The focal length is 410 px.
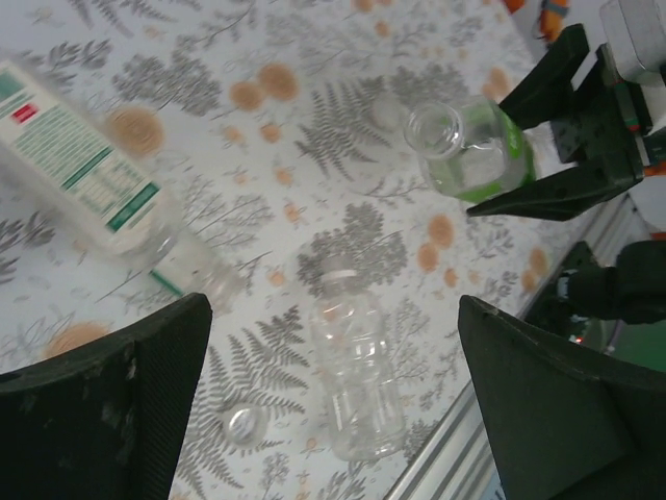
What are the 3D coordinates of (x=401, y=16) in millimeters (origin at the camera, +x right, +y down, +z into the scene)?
(91, -295, 509)

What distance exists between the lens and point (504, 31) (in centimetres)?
62.6

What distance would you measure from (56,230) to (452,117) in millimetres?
271

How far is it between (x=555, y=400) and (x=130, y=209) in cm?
24.9

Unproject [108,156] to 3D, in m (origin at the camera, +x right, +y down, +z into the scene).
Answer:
(-0.134, -0.057, 0.247)

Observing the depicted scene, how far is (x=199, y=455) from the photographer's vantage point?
297 mm

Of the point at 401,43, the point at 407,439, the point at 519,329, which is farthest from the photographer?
the point at 401,43

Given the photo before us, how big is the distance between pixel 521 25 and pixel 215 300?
732 mm

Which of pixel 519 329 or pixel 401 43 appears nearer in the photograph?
pixel 519 329

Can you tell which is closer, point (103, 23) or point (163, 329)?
point (163, 329)

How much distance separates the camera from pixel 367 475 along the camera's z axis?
36.2 cm

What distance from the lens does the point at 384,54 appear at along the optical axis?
479 millimetres

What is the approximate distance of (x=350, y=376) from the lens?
36.6cm

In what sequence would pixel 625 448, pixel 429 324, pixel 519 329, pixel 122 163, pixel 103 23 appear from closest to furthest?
pixel 625 448 → pixel 519 329 → pixel 122 163 → pixel 103 23 → pixel 429 324

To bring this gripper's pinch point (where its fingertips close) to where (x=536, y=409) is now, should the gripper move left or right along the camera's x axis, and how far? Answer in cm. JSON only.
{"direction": "right", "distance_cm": 4.5}

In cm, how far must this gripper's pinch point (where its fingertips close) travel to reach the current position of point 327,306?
21.5

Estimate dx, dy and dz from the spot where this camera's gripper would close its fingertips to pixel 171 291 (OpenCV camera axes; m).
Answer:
(-0.109, 0.009, 0.129)

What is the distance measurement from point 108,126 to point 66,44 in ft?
0.225

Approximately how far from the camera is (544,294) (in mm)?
534

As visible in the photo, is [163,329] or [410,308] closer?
[163,329]

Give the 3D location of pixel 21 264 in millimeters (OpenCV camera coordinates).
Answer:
(-203, 9, 266)

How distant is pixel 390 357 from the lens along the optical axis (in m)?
0.397

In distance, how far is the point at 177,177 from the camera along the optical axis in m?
0.328

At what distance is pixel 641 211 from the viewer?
2.414 ft

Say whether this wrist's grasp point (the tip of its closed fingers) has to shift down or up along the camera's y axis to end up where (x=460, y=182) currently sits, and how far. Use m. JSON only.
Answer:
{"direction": "up", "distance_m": 0.063}

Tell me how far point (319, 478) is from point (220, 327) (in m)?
0.153

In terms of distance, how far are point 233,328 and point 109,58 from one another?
23.5cm
